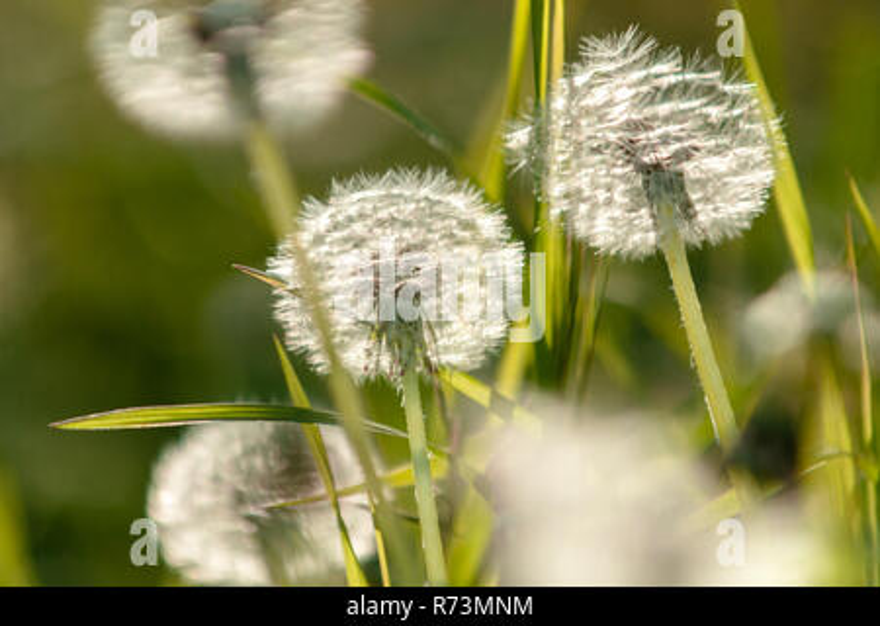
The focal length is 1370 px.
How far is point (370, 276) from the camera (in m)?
0.242
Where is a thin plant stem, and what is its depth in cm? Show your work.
Pixel: (341, 380)
Opposite edges: (255, 118), (407, 576)
Size in pixels = sqrt((407 - 255)^2 + (576 - 118)^2) = 483 px
Real size ≈ 7.5 cm
Depth = focal length * real size / size in pixels = 1370 * 7.5 / 483 = 21.3 cm
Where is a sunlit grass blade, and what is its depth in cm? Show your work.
Pixel: (208, 415)
Opposite edges: (55, 423), (399, 431)
Size in pixels = sqrt((399 - 55)^2 + (431 - 423)^2) = 344 px
Real size ≈ 6.0 cm
Depth = focal length * real size / size in pixels = 1370 * 6.0 / 344 = 23.9 cm
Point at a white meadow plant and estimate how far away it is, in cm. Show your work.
Pixel: (652, 165)
Opposite edges: (601, 40), (738, 431)
Size in pixels = sqrt((738 - 601)^2 + (431 - 40)^2) = 414 px
Real size ≈ 7.6 cm
Depth = focal length * real size / size in pixels = 1370 * 7.6 / 414 = 25.1 cm
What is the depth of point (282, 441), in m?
0.293
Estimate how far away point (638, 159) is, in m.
0.245
